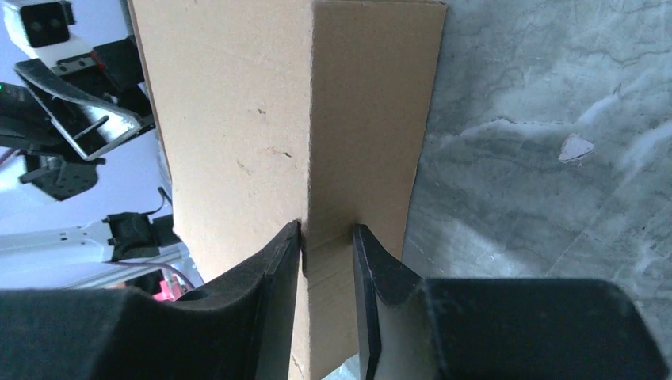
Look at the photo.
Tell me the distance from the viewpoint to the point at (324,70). Depth: 10.9 centimeters.
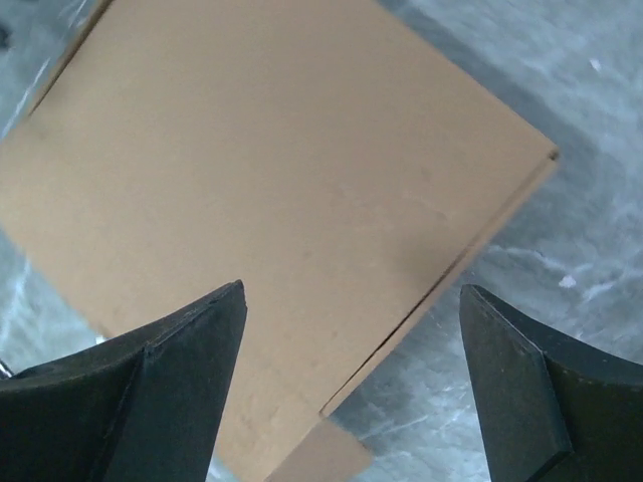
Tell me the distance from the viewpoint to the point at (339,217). Depth: 23.0 centimeters.
